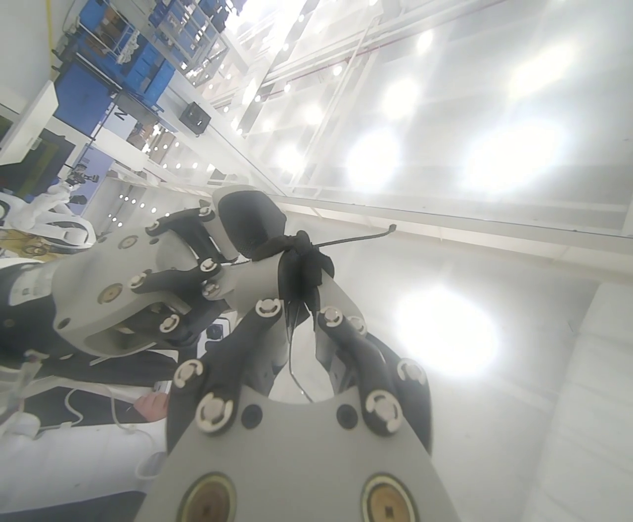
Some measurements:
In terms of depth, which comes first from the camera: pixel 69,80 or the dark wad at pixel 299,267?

The dark wad at pixel 299,267.

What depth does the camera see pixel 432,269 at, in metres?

Approximately 4.06 m.

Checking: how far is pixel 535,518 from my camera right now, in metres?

Approximately 2.91 m.

